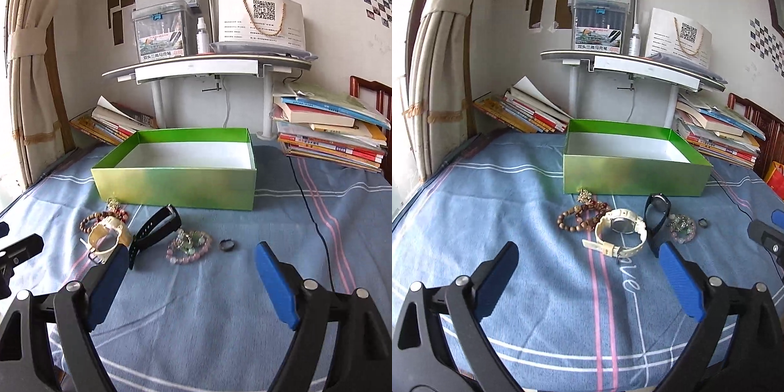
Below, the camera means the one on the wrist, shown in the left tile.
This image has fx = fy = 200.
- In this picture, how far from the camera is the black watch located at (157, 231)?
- 0.26 meters
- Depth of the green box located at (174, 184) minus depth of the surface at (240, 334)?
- 0.14 meters
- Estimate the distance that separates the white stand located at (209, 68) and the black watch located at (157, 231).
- 0.30 meters
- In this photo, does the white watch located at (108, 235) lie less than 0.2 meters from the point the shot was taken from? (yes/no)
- No
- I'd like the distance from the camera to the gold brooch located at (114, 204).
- 0.33 meters
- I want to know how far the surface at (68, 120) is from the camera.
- 0.54 meters
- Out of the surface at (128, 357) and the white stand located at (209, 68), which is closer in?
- The surface at (128, 357)
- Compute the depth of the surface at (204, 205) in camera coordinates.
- 0.31 meters
